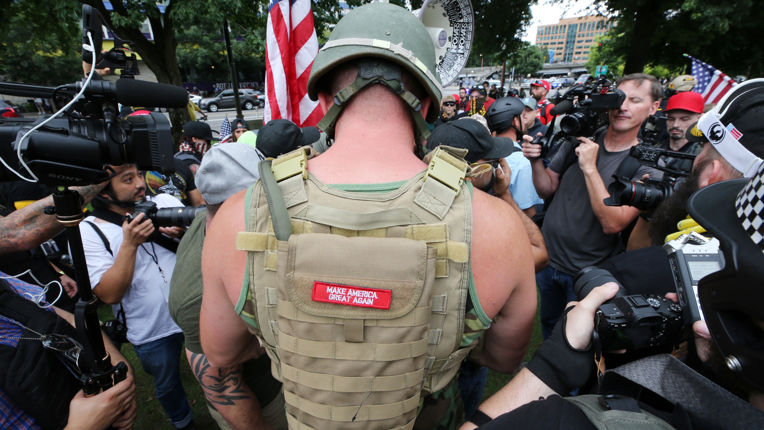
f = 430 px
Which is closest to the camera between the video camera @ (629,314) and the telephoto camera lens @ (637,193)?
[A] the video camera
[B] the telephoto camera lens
[A]
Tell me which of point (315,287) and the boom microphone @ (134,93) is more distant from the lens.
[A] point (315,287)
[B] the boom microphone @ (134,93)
[B]
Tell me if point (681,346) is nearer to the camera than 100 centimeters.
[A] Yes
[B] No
[A]
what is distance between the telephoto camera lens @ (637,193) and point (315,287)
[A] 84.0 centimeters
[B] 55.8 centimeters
[A]
